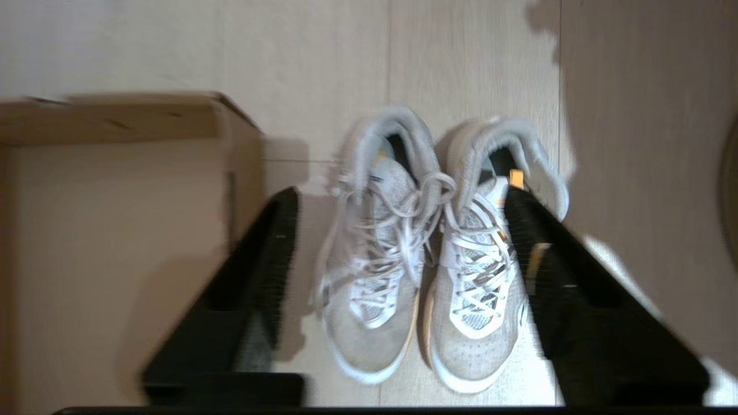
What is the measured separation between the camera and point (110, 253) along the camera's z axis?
0.446m

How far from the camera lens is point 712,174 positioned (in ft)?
1.418

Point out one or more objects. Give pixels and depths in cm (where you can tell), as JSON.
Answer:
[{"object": "box wall", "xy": [115, 121], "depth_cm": 36.6}, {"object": "shoes", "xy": [471, 265]}]

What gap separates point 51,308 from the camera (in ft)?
1.460

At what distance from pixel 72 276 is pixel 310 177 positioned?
31.5 cm

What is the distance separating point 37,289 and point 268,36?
0.418 meters

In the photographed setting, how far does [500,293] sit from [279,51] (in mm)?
377

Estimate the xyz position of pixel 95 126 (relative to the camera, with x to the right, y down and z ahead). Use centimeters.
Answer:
(-28.7, -8.6, 38.0)

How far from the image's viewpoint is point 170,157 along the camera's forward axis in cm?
44.7

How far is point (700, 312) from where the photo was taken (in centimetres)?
43.2

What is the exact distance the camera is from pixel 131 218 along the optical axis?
44.7cm

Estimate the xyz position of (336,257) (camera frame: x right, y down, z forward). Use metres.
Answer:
(-0.037, 0.050, 0.386)

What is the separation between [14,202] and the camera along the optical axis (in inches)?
17.69

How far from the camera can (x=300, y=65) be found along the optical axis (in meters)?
0.447

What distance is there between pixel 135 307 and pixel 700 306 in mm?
672
